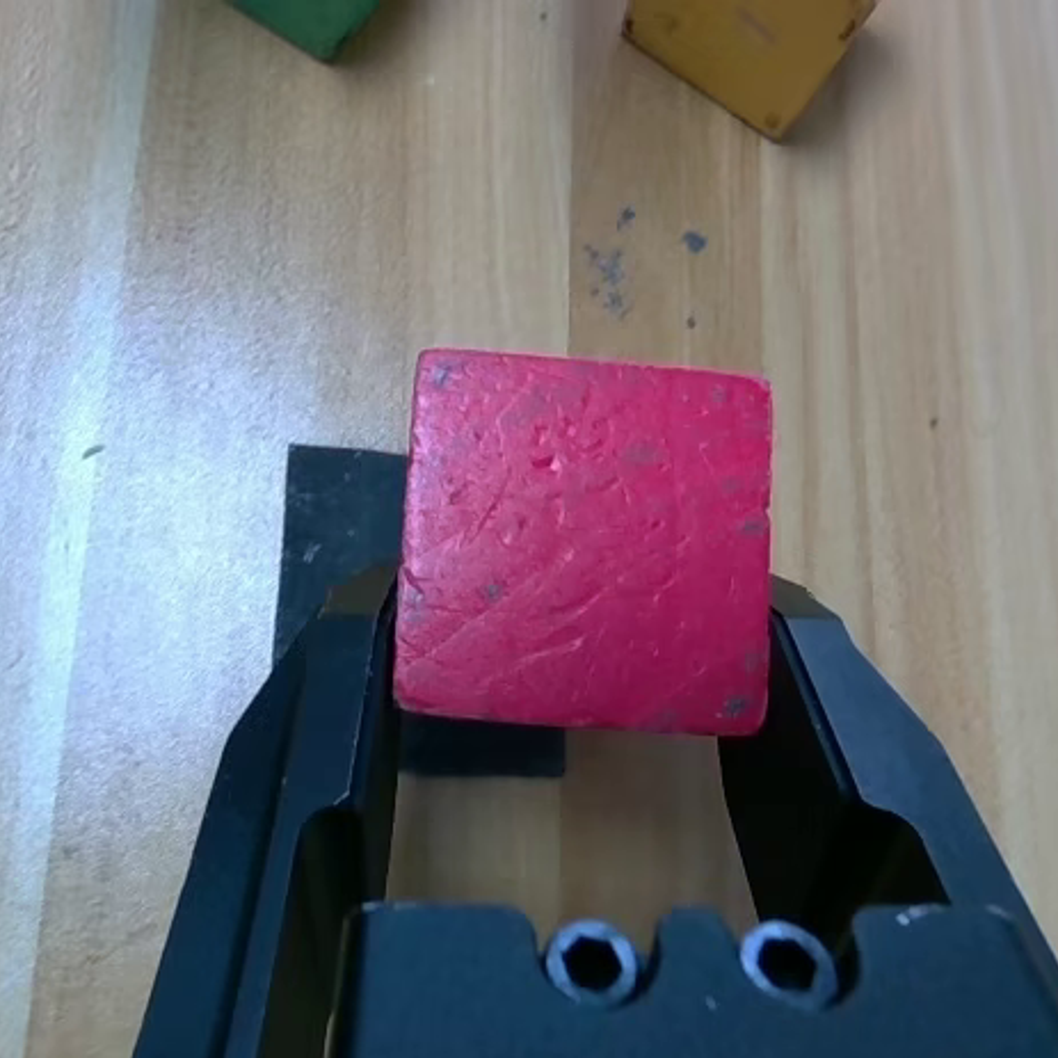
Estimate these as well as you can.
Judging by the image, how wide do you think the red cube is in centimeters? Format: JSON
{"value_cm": 4.1}
